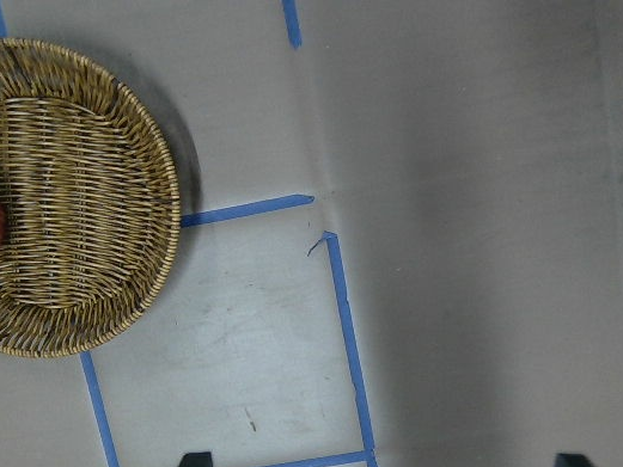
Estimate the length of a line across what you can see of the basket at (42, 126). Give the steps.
Actual size ~ 24.4 cm
Edge pixels: (59, 47), (59, 355)
Size in the image = 355 - 47 = 308 px
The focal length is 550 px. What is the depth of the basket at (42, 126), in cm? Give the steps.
Depth = focal length * actual size / size in the image = 550 * 24.4 / 308 = 43.6 cm
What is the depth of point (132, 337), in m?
0.485
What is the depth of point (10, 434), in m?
0.503
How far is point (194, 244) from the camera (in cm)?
47.1
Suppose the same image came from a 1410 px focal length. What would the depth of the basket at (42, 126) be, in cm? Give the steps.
Depth = focal length * actual size / size in the image = 1410 * 24.4 / 308 = 111.7 cm
